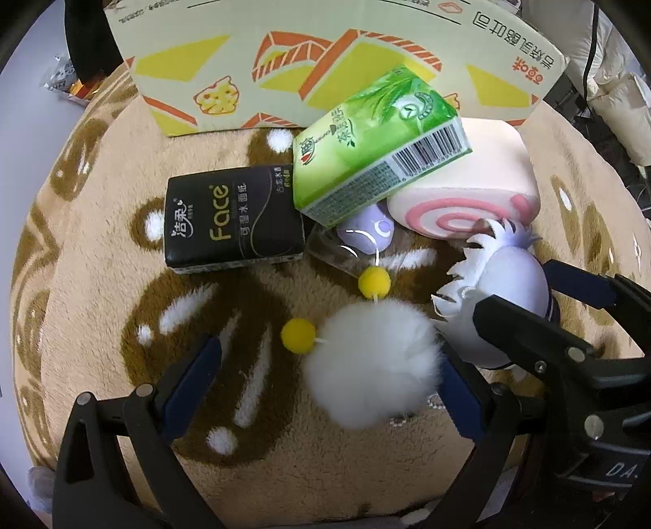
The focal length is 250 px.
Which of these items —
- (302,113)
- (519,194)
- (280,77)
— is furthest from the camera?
(302,113)

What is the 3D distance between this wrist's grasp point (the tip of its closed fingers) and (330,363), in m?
0.033

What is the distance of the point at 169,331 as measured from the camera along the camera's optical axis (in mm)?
114

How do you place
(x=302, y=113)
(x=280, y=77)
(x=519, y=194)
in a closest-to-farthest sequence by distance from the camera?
(x=519, y=194) < (x=280, y=77) < (x=302, y=113)

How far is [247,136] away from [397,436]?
201mm

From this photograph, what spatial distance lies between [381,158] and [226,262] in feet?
0.249

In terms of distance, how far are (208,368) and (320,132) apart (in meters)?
0.114

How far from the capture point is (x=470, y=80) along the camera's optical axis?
0.087 m

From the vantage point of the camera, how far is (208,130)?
133 mm

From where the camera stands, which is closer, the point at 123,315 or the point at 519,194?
the point at 519,194

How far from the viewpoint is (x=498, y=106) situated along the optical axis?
98 mm

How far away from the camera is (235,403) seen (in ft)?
0.370

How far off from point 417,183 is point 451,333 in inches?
2.73

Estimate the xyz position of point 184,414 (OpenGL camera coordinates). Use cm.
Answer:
(-4.7, -5.1, -6.5)

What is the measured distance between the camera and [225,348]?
117mm

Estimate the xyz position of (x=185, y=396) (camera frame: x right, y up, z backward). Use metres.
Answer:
(-0.047, -0.045, -0.069)

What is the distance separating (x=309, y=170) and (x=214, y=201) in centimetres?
4.4

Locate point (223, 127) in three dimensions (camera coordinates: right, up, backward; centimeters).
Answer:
(-6.2, 8.7, -13.3)

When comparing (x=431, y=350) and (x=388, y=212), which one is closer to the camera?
(x=431, y=350)

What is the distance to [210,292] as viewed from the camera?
4.73 inches

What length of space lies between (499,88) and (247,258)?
16.2 centimetres

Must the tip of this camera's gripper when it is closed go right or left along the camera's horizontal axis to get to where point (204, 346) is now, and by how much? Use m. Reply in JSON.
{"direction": "left", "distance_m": 0.048}

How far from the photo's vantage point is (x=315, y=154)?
0.100 m

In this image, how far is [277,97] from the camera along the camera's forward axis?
0.374ft

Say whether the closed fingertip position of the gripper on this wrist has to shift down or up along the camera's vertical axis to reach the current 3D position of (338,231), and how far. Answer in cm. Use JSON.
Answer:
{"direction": "up", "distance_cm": 5.2}

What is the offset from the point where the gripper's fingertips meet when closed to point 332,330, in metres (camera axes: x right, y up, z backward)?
(0.005, 0.007, 0.026)

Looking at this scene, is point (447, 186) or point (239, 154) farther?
point (239, 154)
